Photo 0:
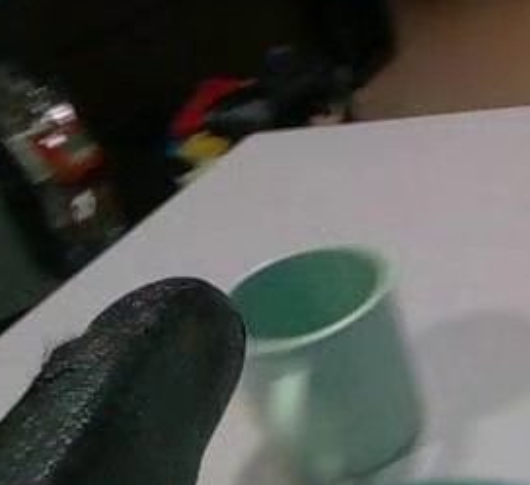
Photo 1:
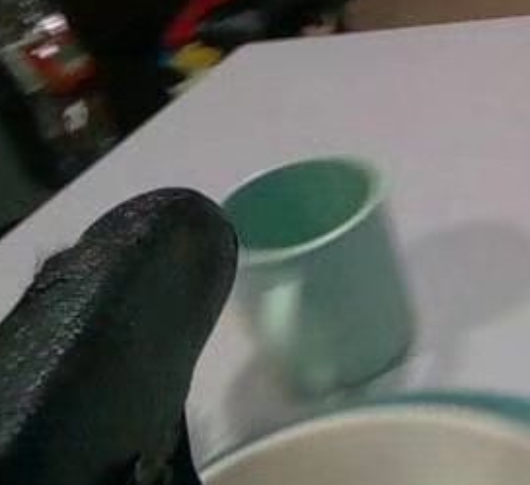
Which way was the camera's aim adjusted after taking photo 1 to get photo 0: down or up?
up

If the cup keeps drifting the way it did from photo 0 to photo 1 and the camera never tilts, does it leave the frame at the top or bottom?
top

